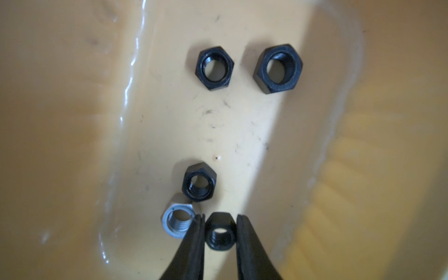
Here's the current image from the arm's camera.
would 3 centimeters of forward travel leave the gripper short of the silver nut at column 178, row 222
(yes/no)
No.

What left-right shift would put the TCP in line with the silver nut at column 178, row 222? Use a full sentence.
Relative to the jaws, the side-to-side position of the silver nut at column 178, row 222 is 3.0 centimeters left.

sideways and vertical correction to aim the gripper at the black nut at column 220, row 234? Use a full sentence.
The in-plane displacement between the gripper axis and the black nut at column 220, row 234 amounts to 0.1 centimeters left and 0.3 centimeters down.

